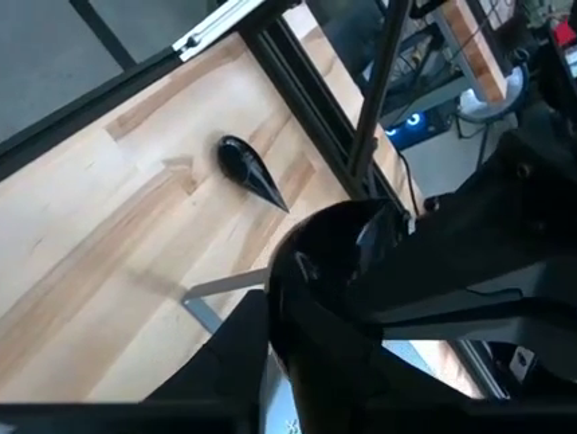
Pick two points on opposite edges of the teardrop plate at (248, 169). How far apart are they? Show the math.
Real span ~ 9.8 cm
Edge pixels: (218, 141), (287, 210)
Span in pixels = sqrt((287 - 218)**2 + (210 - 141)**2) = 98 px
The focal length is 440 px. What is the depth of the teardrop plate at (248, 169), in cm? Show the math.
Distance = focal length * real span / span in pixels = 440 * 9.8 / 98 = 44.0 cm
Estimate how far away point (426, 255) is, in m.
0.136
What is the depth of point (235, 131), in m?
0.450
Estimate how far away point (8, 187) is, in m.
0.286
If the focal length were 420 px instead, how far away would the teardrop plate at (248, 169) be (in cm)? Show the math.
Distance = focal length * real span / span in pixels = 420 * 9.8 / 98 = 42.0 cm
